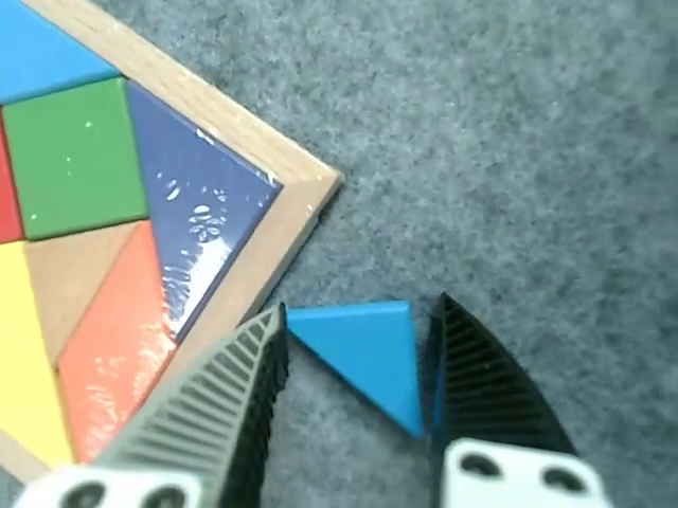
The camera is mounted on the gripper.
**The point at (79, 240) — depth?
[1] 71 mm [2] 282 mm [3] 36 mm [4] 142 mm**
[4] 142 mm

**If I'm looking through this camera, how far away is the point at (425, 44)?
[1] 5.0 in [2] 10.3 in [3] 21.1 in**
[1] 5.0 in

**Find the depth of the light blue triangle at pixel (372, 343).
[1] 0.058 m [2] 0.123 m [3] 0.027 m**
[2] 0.123 m

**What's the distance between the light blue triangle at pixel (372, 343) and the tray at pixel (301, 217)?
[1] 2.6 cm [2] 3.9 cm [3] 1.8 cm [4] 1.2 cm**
[2] 3.9 cm

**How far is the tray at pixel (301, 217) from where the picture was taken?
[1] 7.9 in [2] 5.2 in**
[2] 5.2 in

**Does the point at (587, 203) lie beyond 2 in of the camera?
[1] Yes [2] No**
[1] Yes

